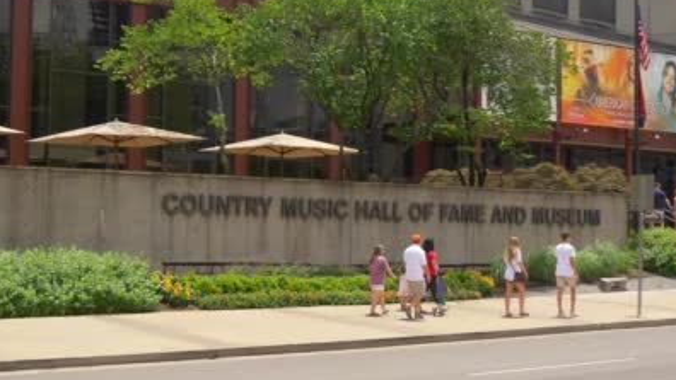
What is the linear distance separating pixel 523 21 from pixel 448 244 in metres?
19.8

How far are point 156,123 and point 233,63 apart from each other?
8.63 m

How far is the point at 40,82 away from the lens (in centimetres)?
3624

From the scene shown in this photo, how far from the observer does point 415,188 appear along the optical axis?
2987 centimetres

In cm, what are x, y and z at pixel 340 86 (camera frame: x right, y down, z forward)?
(7, -270, 3015)

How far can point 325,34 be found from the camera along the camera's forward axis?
30.5 m

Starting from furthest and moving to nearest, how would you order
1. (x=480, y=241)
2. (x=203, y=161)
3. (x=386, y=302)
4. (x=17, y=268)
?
(x=203, y=161) → (x=480, y=241) → (x=386, y=302) → (x=17, y=268)

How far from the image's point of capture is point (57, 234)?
79.0 ft

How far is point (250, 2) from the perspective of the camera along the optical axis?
3992 cm

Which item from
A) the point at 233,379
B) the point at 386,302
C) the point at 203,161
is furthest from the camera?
the point at 203,161

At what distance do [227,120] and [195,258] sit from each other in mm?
14543

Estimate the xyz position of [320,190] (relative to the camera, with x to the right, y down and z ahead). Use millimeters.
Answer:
(-432, 0, 28031)

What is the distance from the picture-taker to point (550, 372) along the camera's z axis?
15412mm

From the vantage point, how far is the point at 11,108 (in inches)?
1402

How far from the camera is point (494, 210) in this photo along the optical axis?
31.4 metres

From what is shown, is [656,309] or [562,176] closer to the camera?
[656,309]

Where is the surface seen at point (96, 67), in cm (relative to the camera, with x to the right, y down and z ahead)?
(-756, -385, 3640)

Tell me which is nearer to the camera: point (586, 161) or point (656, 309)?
point (656, 309)

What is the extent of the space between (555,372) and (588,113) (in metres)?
30.9

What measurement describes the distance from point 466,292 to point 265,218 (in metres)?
5.10

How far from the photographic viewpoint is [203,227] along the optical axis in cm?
2606

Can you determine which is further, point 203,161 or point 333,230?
point 203,161

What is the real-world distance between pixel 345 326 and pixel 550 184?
14927mm
